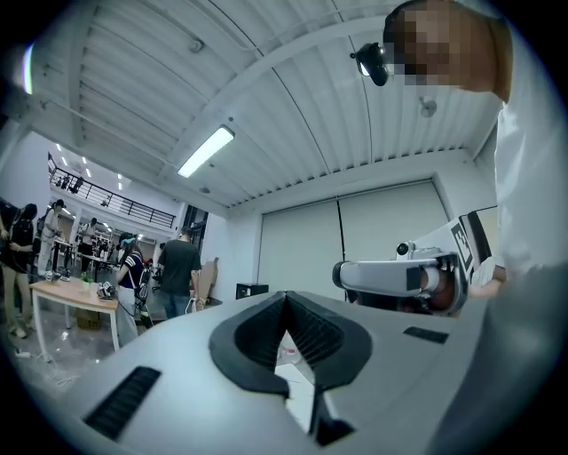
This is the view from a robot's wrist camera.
<question>depth from camera for point (388,186)
(in feet)</question>
<answer>Point (388,186) sits about 6.6 ft away.</answer>
<question>depth of point (306,243)
(in feet)</question>
<answer>The camera is 8.4 ft from point (306,243).</answer>
<question>Identify the one closer to the camera: point (260,129) or point (201,194).</question>
<answer>Point (260,129), it seems.</answer>
<question>Point (352,210) is less than 4 ft from camera, true?</question>
<answer>no</answer>
<question>Does point (376,200) lie beyond 10 ft of the camera?</question>
<answer>no</answer>
<question>Next, the distance between point (201,194) and point (352,210). (in feet)</question>
<answer>My estimate is 11.2 ft.</answer>
